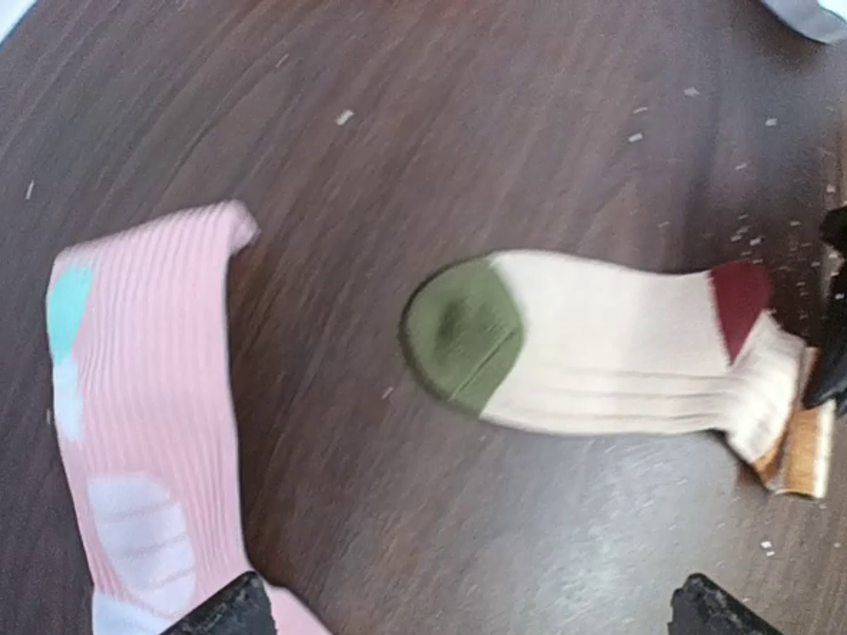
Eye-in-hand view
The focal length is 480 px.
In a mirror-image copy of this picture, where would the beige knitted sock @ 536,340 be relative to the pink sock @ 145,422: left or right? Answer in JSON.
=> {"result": "left"}
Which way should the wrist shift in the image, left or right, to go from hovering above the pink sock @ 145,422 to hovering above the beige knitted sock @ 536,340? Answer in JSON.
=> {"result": "right"}
